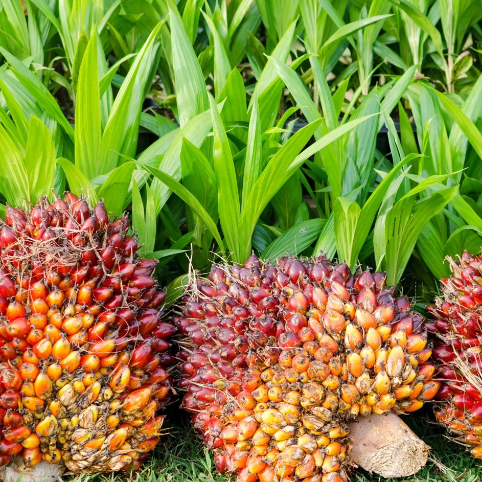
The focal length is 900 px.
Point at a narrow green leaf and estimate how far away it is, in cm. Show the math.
Position in the image: (88, 113)
Edge pixels: (88, 178), (91, 31)
Apparent size = sqrt((91 - 88)**2 + (178 - 31)**2) = 147 px
Real size ~ 24.0 cm
Depth = focal length * real size / apparent size = 900 * 24.0 / 147 = 146.9 cm
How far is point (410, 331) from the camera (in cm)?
136.0
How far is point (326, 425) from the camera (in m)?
1.34
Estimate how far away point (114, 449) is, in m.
1.36
